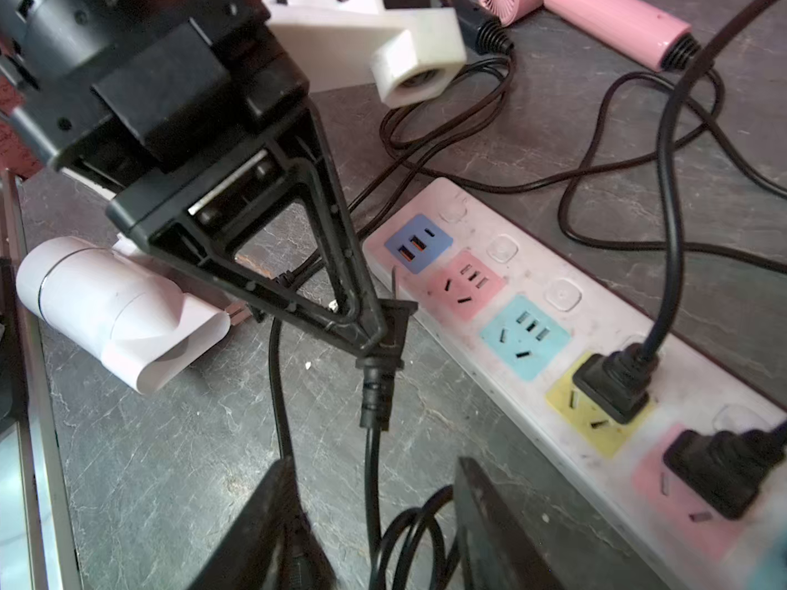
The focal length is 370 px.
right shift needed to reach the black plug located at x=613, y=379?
Yes.

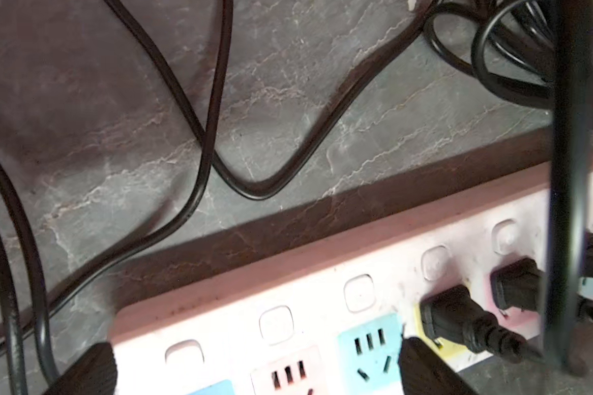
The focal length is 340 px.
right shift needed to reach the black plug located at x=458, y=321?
Yes.

